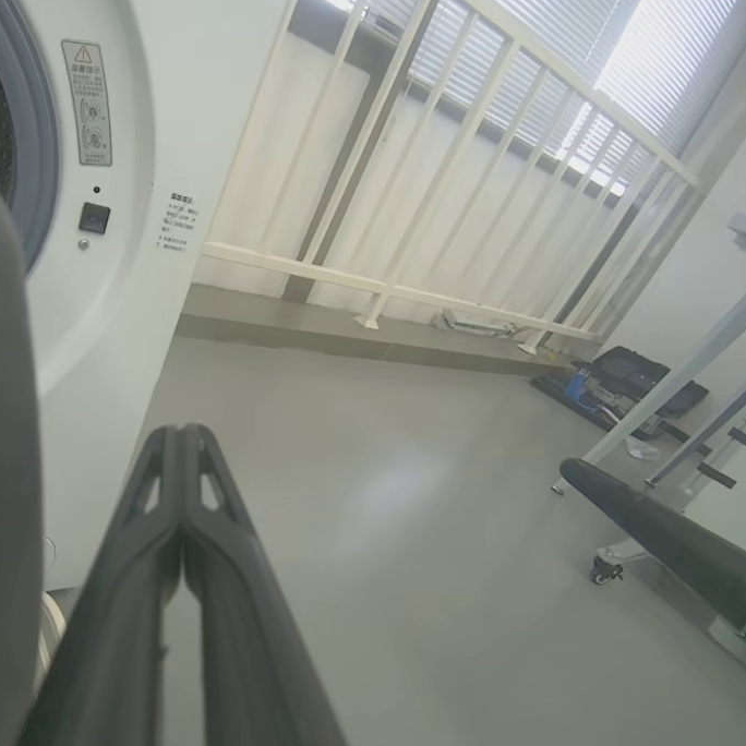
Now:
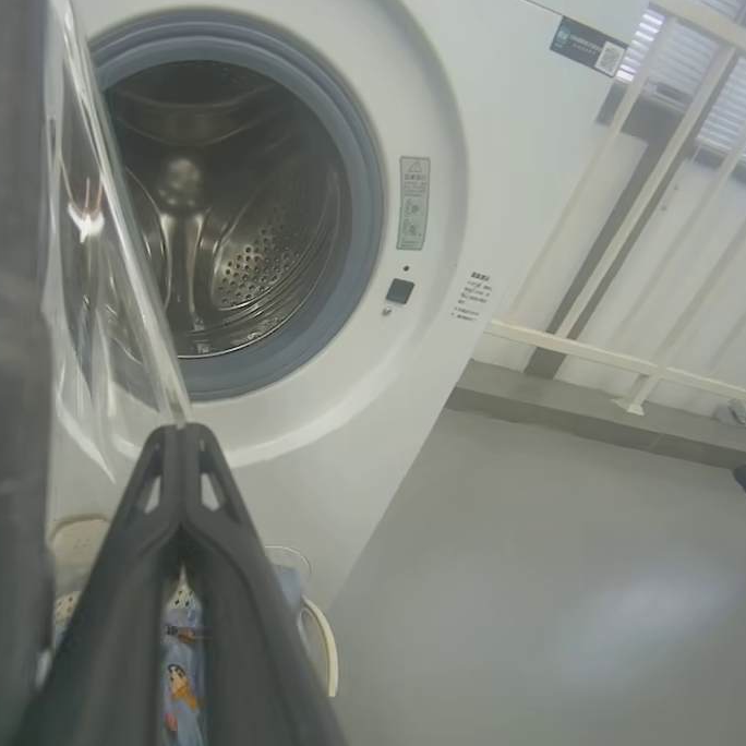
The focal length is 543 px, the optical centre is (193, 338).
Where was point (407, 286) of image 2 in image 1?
[102, 212]
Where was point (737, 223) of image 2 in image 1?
[442, 152]
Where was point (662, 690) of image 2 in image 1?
[398, 575]
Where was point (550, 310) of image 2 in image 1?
[298, 239]
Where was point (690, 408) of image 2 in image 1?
[412, 318]
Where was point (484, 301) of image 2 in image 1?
[191, 227]
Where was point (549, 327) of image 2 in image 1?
[298, 255]
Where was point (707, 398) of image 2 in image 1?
[424, 308]
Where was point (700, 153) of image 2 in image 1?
[412, 87]
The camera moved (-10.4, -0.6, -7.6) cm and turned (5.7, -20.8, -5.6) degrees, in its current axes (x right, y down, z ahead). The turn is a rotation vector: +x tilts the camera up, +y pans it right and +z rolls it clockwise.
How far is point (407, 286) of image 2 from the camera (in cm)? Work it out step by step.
In image 1: (102, 212)
Lens distortion: small
With the camera's turn undone = (102, 212) rotated by (-5.7, 20.8, 5.6) degrees = (311, 269)
Parallax in x = 311 - 407 = -96 px
Pixels from centre = 311 - 193 = 118 px
Depth = (focal length * move right - pixels from centre * move ahead) / parallax = (543 * (-10.4) - 118 * (-7.6)) / (-96) = (-5647.2 - (-896.8)) / (-96) = -4750.4 / (-96) = 49.5 cm
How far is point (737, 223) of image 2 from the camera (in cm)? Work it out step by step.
In image 1: (442, 152)
Lens distortion: too large to triangulate
Estimated depth ≈ 115.7 cm
